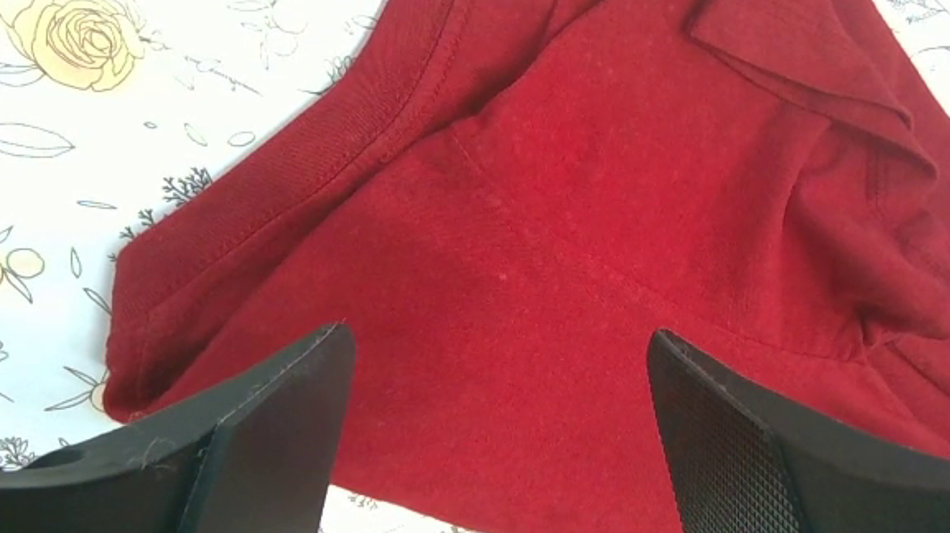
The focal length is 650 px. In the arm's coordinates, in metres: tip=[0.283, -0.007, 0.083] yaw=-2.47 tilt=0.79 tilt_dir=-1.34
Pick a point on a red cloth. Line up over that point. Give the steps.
Red cloth: at (629, 111)
Spot straight below the gripper: (423, 292)
Offset right in the image: about 0.071 m
Offset up in the image: about 0.057 m
Image right, in the arm's axes = (cos(yaw), sin(yaw)) = (cos(-2.47), sin(-2.47)) = (-0.783, -0.622)
Image up, in the arm's axes = (-sin(yaw), cos(yaw)) = (0.622, -0.783)
Move = offset right * image right + offset up * image up = 0.071 * (-0.783, -0.622) + 0.057 * (0.622, -0.783) = (-0.020, -0.089) m
Target = tip + move = (0.283, -0.007) + (-0.020, -0.089) = (0.263, -0.096) m
Length of the move = sqrt((-0.020)^2 + (-0.089)^2) = 0.091 m
Lined up before moving (within 0.02 m)? 0.091 >= 0.02, so no
